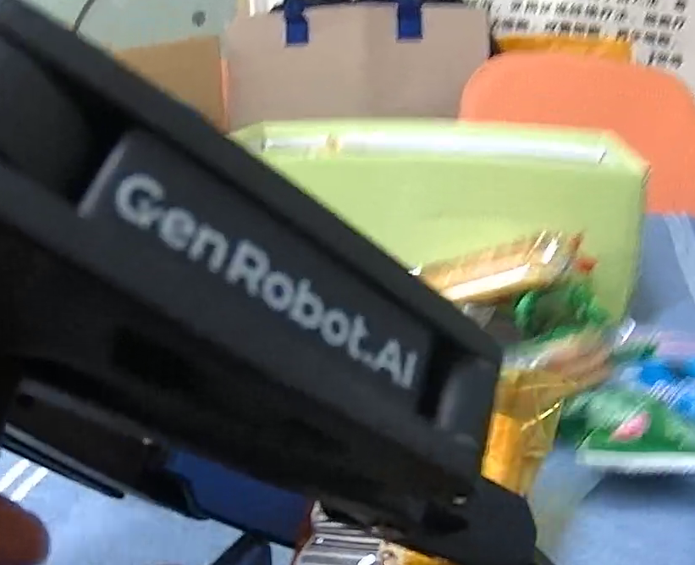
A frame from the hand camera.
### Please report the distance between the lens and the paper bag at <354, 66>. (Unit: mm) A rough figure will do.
974

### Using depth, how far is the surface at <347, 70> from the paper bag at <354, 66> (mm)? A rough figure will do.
13

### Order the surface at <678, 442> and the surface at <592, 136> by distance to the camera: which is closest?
surface at <678, 442>

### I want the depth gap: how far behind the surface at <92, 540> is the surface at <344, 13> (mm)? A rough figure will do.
759

